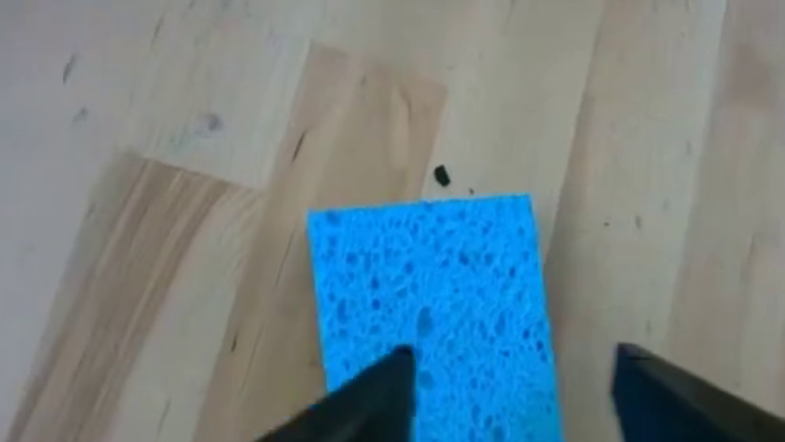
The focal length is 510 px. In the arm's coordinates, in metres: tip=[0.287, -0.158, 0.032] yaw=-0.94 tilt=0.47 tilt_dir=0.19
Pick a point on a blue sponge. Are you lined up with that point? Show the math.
Blue sponge: pixel (426, 265)
Going straight down, the gripper lands at: (491, 357)
Offset right in the picture ≈ -0.017 m
Offset up in the picture ≈ 0.024 m
Picture right, in the arm's axes = (cos(yaw), sin(yaw)) = (cos(-0.94), sin(-0.94)) = (0.590, -0.808)
Picture up, in the arm's axes = (-sin(yaw), cos(yaw)) = (0.808, 0.590)
Move = offset right × picture right + offset up × picture up = -0.017 × (0.590, -0.808) + 0.024 × (0.808, 0.590) = (0.009, 0.028) m
Goal = tip + move = (0.287, -0.158) + (0.009, 0.028) = (0.296, -0.130) m
Distance to move = √(0.009² + 0.028²) = 0.029 m
Lined up (within 0.02 m)? 0.029 ≥ 0.02, so no
